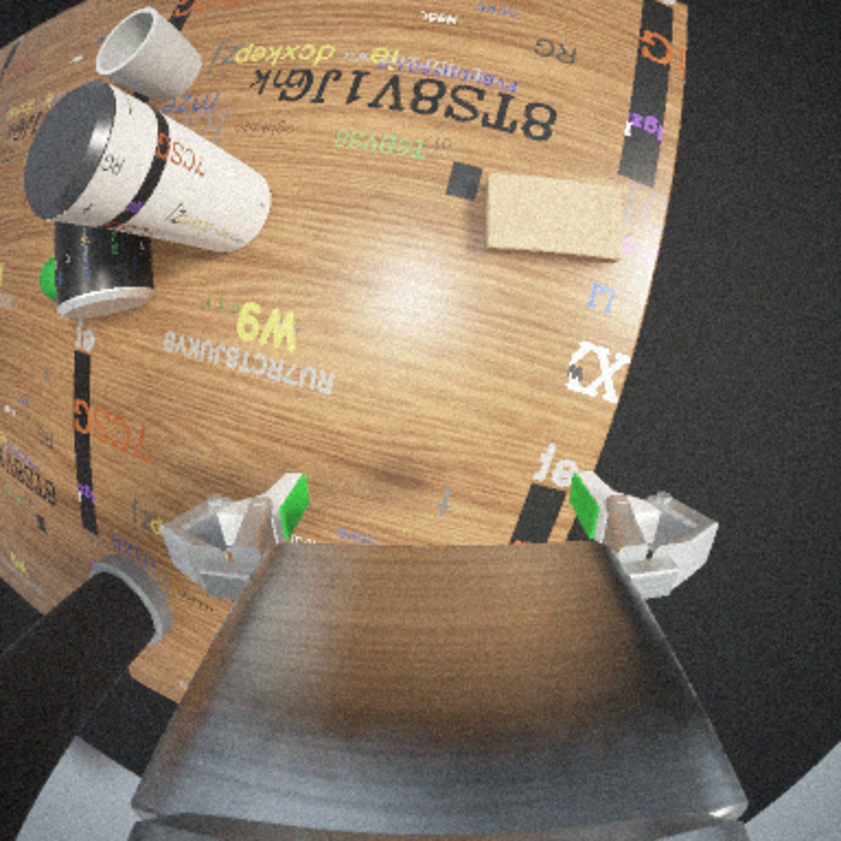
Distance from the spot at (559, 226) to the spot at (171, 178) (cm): 17
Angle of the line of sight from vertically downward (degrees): 15
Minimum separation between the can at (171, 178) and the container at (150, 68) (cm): 9
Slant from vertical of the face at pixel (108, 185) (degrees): 0
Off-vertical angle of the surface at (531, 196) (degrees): 90
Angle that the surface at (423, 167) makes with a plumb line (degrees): 90
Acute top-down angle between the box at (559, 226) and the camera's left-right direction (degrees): 1
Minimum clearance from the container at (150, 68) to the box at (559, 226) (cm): 22
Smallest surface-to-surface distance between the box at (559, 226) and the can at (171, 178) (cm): 12
